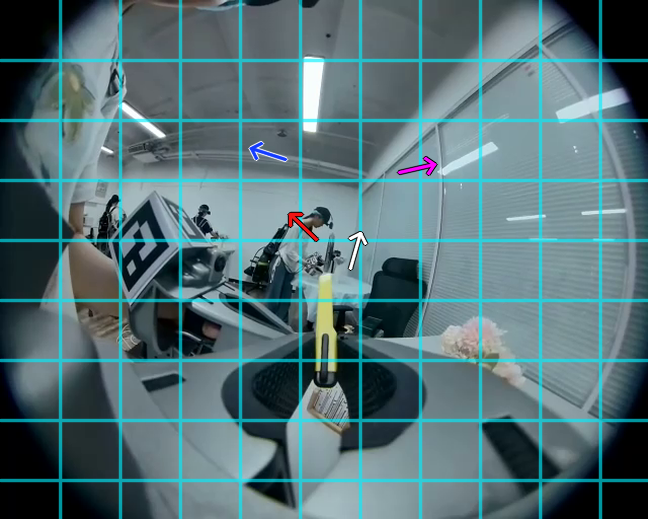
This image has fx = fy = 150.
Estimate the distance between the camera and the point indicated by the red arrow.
About 3.24 metres.
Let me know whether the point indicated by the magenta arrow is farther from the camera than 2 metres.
No.
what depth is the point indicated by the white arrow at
About 2.78 metres.
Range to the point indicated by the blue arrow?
About 2.89 metres.
